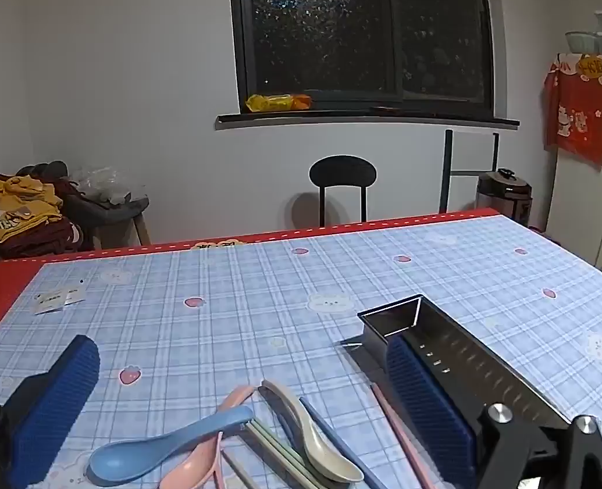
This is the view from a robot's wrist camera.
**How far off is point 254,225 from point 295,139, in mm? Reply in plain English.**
The 3D distance between point 295,139 and point 254,225 comes to 386 mm.

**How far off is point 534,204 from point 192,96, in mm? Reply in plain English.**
The 3D distance between point 192,96 and point 534,204 comes to 1990 mm.

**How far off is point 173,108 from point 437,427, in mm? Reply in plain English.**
The 3D distance between point 437,427 and point 173,108 comes to 1351 mm.

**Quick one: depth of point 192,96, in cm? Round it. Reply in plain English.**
Point 192,96 appears at a camera distance of 121 cm.

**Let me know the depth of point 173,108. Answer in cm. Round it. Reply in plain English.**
In this image, the depth of point 173,108 is roughly 120 cm.

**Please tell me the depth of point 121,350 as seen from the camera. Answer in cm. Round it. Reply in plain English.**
From the viewpoint of this photo, point 121,350 is 38 cm away.

